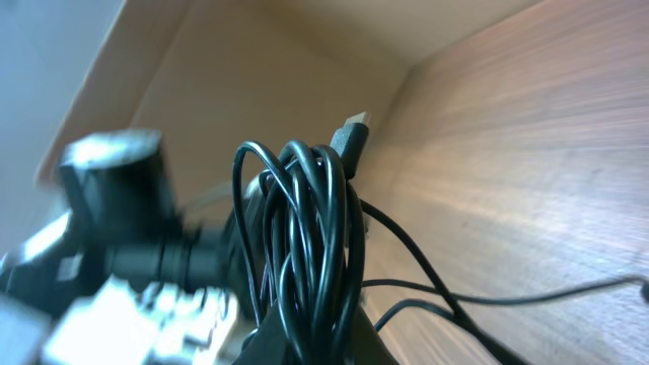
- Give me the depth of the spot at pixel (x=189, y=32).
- 86.8 cm.
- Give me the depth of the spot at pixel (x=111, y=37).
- 84.7 cm.
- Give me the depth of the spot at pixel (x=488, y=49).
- 61.7 cm.
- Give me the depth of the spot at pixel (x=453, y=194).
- 50.1 cm.
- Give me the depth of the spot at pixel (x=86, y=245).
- 25.2 cm.
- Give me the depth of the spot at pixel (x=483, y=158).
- 48.0 cm.
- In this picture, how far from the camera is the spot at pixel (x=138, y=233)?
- 25.0 cm.
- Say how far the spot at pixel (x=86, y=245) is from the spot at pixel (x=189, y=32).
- 77.8 cm.
